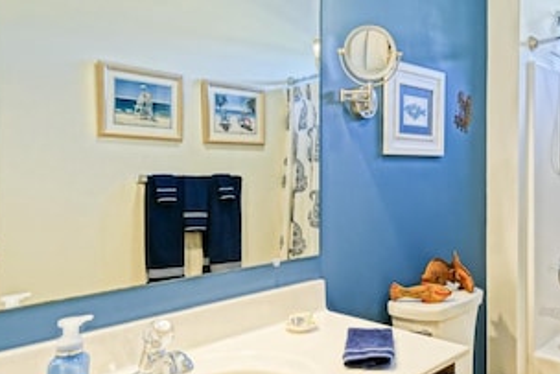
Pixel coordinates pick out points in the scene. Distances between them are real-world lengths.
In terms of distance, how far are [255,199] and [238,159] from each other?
13 cm

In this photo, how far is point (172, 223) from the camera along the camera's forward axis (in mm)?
1320

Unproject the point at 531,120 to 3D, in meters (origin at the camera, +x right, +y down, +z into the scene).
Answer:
(1.18, -0.31, 2.15)

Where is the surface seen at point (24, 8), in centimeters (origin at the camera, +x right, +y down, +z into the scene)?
(-48, -35, 112)

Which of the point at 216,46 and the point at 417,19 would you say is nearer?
the point at 216,46

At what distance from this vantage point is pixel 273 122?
1.49 meters

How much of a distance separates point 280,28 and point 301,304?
825mm

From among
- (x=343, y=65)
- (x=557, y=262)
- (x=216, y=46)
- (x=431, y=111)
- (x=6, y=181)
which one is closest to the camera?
(x=6, y=181)

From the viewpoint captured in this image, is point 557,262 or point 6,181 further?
point 557,262

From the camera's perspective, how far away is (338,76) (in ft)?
5.35

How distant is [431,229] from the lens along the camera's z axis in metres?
1.97

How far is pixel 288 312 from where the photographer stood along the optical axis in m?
1.50

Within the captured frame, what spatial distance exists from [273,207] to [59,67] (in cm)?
63

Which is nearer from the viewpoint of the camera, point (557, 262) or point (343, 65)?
point (343, 65)

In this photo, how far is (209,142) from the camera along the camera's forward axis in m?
1.38

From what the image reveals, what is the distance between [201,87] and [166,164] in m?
0.22

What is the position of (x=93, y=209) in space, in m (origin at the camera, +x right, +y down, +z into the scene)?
(-0.39, 0.05, 1.22)

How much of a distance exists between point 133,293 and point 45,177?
0.32 m

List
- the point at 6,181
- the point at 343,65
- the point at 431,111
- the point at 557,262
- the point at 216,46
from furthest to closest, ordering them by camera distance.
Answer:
the point at 557,262 → the point at 431,111 → the point at 343,65 → the point at 216,46 → the point at 6,181

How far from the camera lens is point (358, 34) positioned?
1.66m

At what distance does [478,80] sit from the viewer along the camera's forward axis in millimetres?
2204

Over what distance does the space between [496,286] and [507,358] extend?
335 millimetres

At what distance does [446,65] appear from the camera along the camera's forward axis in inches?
79.8
